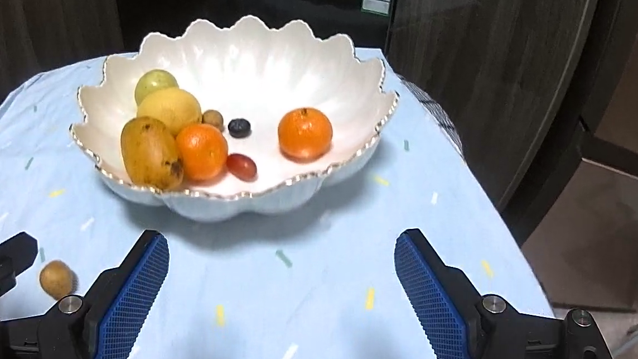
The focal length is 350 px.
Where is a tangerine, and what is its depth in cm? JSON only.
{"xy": [305, 129], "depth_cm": 28.5}
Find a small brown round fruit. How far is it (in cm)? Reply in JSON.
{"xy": [57, 280], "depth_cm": 18.3}
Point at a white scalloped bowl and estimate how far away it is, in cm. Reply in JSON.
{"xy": [252, 71], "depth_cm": 39.6}
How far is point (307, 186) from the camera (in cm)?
20.4
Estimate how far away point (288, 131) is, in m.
0.291
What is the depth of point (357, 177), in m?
0.293
